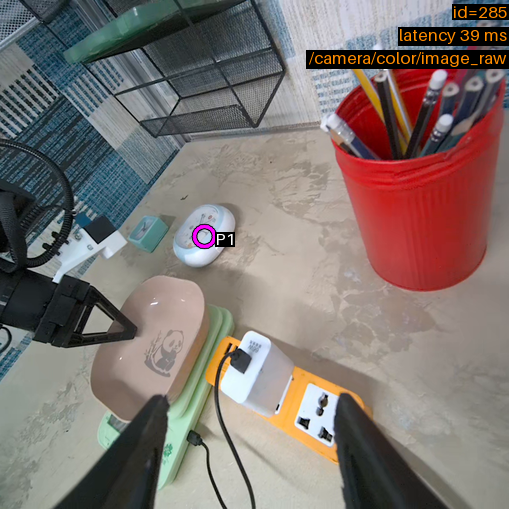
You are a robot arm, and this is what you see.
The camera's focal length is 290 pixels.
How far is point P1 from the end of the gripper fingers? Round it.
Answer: 36 cm.
